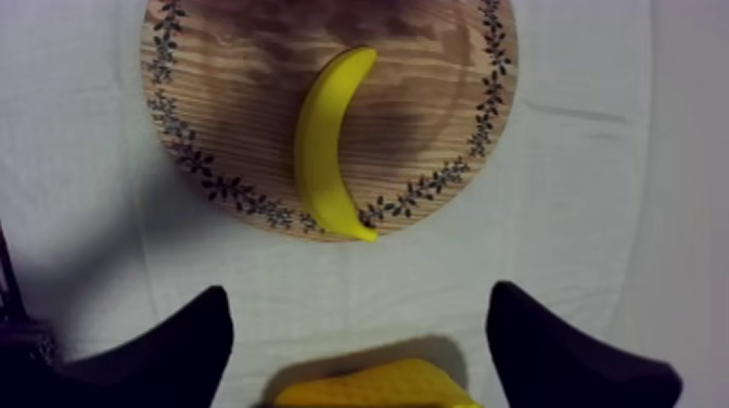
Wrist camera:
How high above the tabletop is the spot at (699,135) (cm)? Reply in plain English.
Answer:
Its height is 6.3 centimetres.
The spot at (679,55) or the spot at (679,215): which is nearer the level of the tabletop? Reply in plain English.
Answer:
The spot at (679,55) is lower.
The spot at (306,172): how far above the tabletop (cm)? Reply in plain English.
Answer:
Its height is 3.6 centimetres.
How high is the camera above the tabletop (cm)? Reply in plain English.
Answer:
The camera is at 31.8 centimetres.
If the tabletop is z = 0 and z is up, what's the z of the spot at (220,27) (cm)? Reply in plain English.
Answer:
It's 0.0 centimetres up.
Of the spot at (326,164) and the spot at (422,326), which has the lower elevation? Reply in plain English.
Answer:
It's the spot at (422,326).
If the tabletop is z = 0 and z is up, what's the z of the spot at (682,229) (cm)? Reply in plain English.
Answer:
Its height is 6.1 centimetres.
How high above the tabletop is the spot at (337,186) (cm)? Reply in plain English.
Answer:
It's 3.6 centimetres up.
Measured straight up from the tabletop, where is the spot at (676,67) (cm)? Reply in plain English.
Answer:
It's 2.6 centimetres up.
